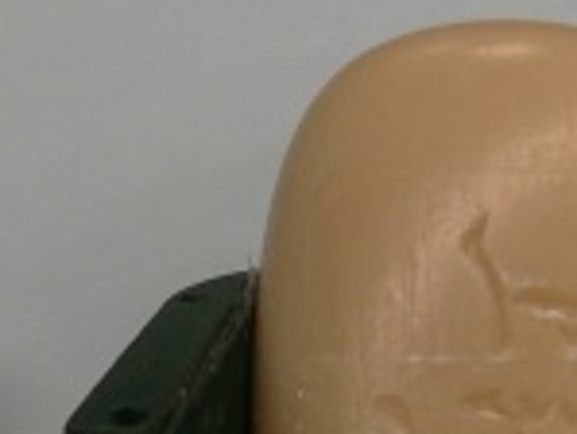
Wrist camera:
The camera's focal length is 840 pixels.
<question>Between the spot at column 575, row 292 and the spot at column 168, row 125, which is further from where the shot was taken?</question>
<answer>The spot at column 168, row 125.</answer>
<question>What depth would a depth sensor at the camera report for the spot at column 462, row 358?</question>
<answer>3.0 in.</answer>
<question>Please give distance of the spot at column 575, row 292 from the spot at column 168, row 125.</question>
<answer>7.9 in.</answer>
